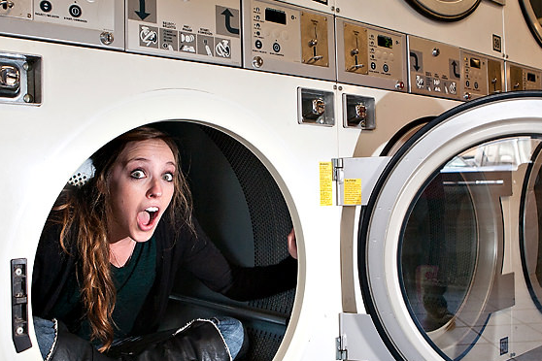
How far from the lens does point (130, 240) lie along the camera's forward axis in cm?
162

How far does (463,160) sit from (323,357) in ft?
2.14

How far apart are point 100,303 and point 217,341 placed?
1.18 ft

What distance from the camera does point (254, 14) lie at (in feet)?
5.16

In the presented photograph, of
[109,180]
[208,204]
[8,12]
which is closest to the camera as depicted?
[8,12]

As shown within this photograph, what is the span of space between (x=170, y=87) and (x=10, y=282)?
0.53 m

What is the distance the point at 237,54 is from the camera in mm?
1528

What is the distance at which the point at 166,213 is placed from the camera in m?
1.70

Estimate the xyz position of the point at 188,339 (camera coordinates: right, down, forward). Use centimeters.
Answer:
(-22, 43, 170)

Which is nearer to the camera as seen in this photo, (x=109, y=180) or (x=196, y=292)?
(x=109, y=180)

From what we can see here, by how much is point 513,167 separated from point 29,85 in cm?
121

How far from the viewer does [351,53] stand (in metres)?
1.81

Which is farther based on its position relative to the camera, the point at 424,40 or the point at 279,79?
the point at 424,40

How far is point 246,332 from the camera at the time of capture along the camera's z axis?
1.81m

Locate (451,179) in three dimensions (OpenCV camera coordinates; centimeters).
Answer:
(49, 0, 172)

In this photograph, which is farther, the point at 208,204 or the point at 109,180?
the point at 208,204

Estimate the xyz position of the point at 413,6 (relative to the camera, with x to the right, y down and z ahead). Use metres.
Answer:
(0.46, -0.56, 2.03)

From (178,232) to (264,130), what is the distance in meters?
0.39

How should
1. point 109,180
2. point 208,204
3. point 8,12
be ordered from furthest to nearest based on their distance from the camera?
point 208,204 > point 109,180 > point 8,12

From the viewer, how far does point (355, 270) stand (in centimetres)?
183

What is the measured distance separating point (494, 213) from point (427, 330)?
1.26 feet

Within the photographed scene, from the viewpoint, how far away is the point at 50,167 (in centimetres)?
123

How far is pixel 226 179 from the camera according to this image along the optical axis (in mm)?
1801
